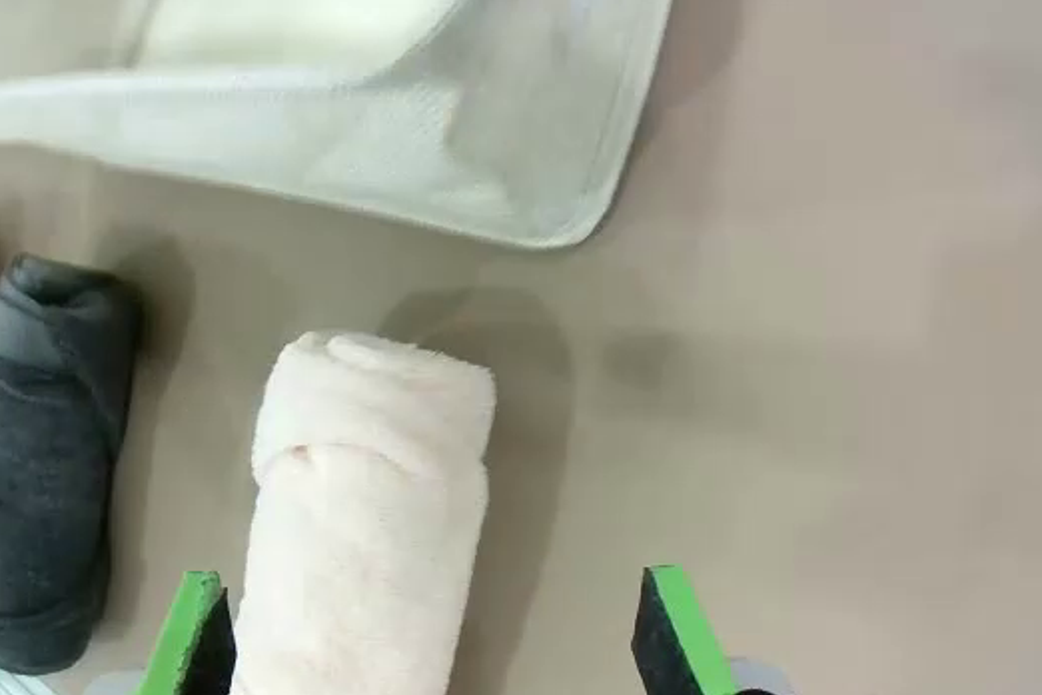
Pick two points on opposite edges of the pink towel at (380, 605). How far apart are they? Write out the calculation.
Real size ≈ 7.3 cm
Opposite edges: (243, 587), (463, 617)
Size in pixels = √((463 - 243)² + (617 - 587)²) = 222 px
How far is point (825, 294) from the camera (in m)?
0.211
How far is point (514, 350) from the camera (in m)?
0.255
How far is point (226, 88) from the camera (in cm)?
15.0
